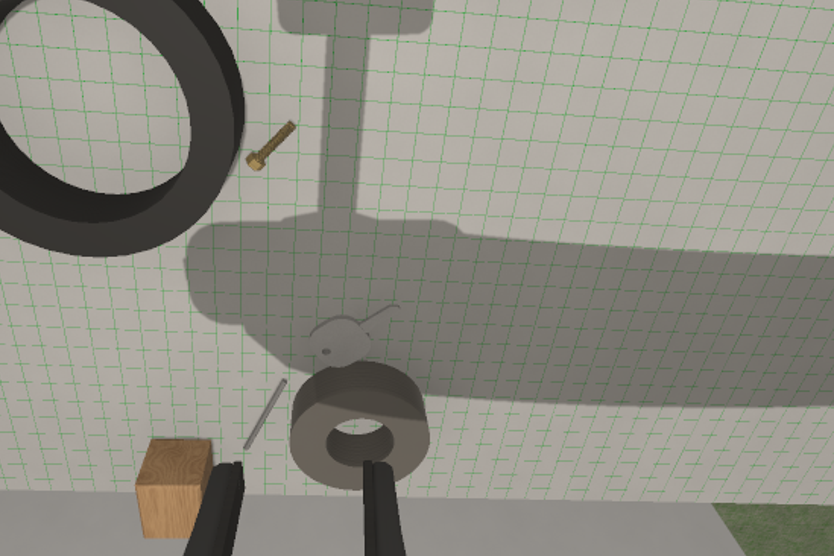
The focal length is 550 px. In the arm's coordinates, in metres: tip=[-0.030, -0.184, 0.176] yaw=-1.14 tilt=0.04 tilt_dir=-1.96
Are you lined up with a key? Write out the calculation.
Key: pixel (347, 336)
Spot straight below the gripper: (317, 219)
Offset right in the picture ≈ 0.012 m
Offset up in the picture ≈ -0.058 m
Picture right, in the arm's axes = (cos(yaw), sin(yaw)) = (cos(-1.14), sin(-1.14)) = (0.418, -0.909)
Picture up, in the arm's axes = (-sin(yaw), cos(yaw)) = (0.909, 0.418)
Move = offset right · picture right + offset up · picture up = 0.012 · (0.418, -0.909) + (-0.058) · (0.909, 0.418) = (-0.048, -0.035) m
Goal = tip + move = (-0.030, -0.184) + (-0.048, -0.035) = (-0.078, -0.219) m
Length of the move = √((-0.048)² + (-0.035)²) = 0.059 m
Lined up (within 0.02 m)? 0.059 ≥ 0.02, so no
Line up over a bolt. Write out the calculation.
Bolt: pixel (269, 148)
Spot straight below the gripper: (317, 219)
Offset right in the picture ≈ -0.016 m
Offset up in the picture ≈ 0.033 m
Picture right, in the arm's axes = (cos(yaw), sin(yaw)) = (cos(-1.14), sin(-1.14)) = (0.418, -0.909)
Picture up, in the arm's axes = (-sin(yaw), cos(yaw)) = (0.909, 0.418)
Move = offset right · picture right + offset up · picture up = -0.016 · (0.418, -0.909) + 0.033 · (0.909, 0.418) = (0.023, 0.028) m
Goal = tip + move = (-0.030, -0.184) + (0.023, 0.028) = (-0.007, -0.156) m
Length of the move = √(0.023² + 0.028²) = 0.036 m
Lined up already (within 0.02 m)? 0.036 ≥ 0.02, so no
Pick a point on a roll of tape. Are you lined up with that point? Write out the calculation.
Roll of tape: pixel (357, 400)
Spot straight below the gripper: (317, 219)
Offset right in the picture ≈ 0.017 m
Offset up in the picture ≈ -0.081 m
Picture right, in the arm's axes = (cos(yaw), sin(yaw)) = (cos(-1.14), sin(-1.14)) = (0.418, -0.909)
Picture up, in the arm's axes = (-sin(yaw), cos(yaw)) = (0.909, 0.418)
Move = offset right · picture right + offset up · picture up = 0.017 · (0.418, -0.909) + (-0.081) · (0.909, 0.418) = (-0.067, -0.049) m
Goal = tip + move = (-0.030, -0.184) + (-0.067, -0.049) = (-0.097, -0.233) m
Length of the move = √((-0.067)² + (-0.049)²) = 0.083 m
Lined up (within 0.02 m)? 0.083 ≥ 0.02, so no
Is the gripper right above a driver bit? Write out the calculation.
Driver bit: pixel (265, 413)
Spot straight below the gripper: (317, 219)
Offset right in the picture ≈ -0.029 m
Offset up in the picture ≈ -0.106 m
Picture right, in the arm's axes = (cos(yaw), sin(yaw)) = (cos(-1.14), sin(-1.14)) = (0.418, -0.909)
Picture up, in the arm's axes = (-sin(yaw), cos(yaw)) = (0.909, 0.418)
Move = offset right · picture right + offset up · picture up = -0.029 · (0.418, -0.909) + (-0.106) · (0.909, 0.418) = (-0.108, -0.018) m
Goal = tip + move = (-0.030, -0.184) + (-0.108, -0.018) = (-0.138, -0.202) m
Length of the move = √((-0.108)² + (-0.018)²) = 0.109 m
Lined up (within 0.02 m)? 0.109 ≥ 0.02, so no
